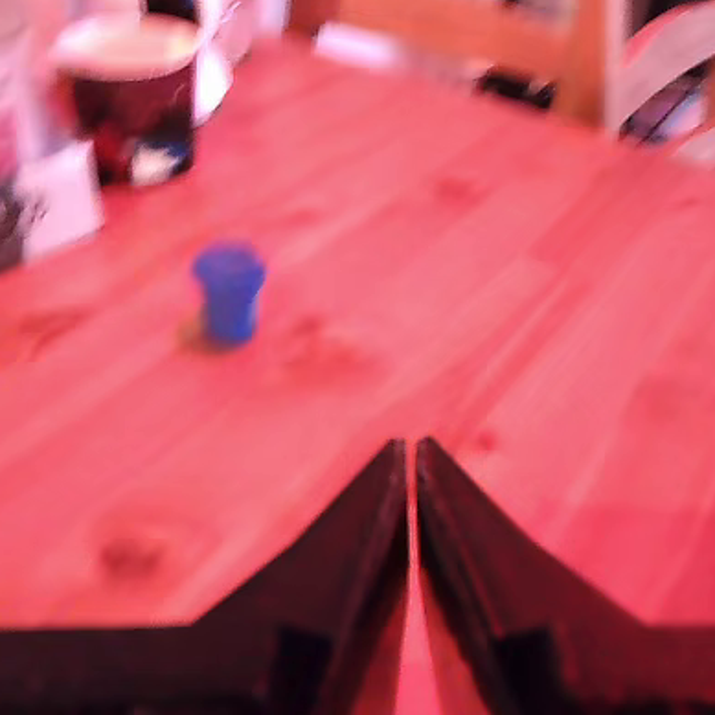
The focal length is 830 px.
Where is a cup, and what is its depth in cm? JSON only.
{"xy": [125, 67], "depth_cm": 46.9}
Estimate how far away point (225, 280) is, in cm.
36.8
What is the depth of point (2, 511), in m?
0.306
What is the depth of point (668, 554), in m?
0.316
